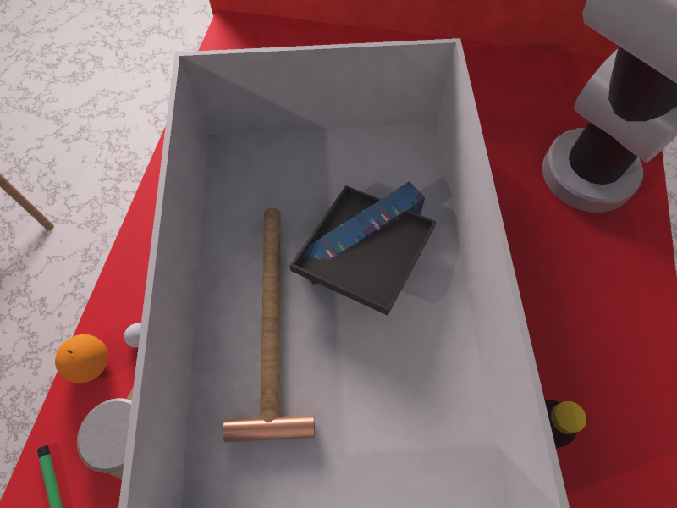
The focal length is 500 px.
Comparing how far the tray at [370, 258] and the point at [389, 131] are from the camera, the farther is the point at [389, 131].
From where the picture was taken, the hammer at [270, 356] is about 65.4 centimetres away.
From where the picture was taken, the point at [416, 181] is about 80.3 centimetres away.
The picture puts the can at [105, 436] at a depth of 60.4 centimetres.
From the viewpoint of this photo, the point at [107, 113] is 206.6 centimetres away.
